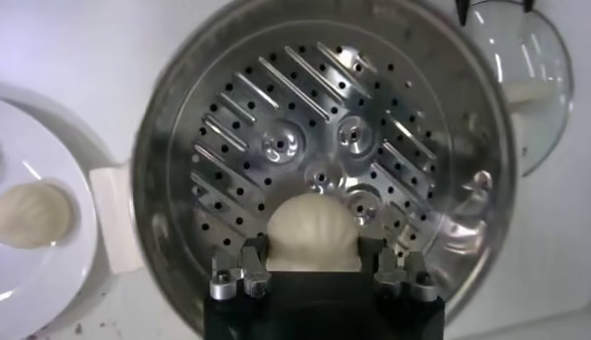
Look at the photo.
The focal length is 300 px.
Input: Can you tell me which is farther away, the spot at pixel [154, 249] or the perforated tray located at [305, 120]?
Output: The perforated tray located at [305, 120], I'd say.
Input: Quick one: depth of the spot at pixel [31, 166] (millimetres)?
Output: Looks like 362 mm.
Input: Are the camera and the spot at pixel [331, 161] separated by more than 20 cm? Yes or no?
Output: Yes
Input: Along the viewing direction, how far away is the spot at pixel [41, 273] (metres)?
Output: 0.379 m.
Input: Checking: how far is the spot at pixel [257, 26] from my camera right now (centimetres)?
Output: Approximately 24.0 cm.
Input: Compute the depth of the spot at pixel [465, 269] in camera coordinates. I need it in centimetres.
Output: Maybe 25.6 cm.
